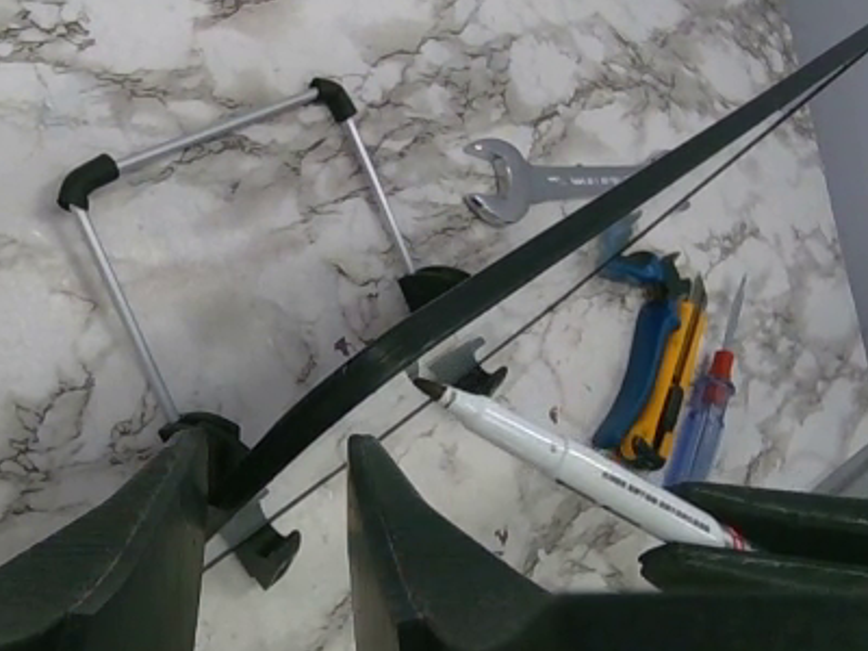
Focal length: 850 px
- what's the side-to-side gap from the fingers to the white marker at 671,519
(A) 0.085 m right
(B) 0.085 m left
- (A)
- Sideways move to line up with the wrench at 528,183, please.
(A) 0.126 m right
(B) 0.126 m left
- (A)
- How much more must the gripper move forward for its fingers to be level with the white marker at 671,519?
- 0.008 m
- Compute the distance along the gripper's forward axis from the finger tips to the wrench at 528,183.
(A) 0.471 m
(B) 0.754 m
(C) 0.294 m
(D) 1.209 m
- (C)
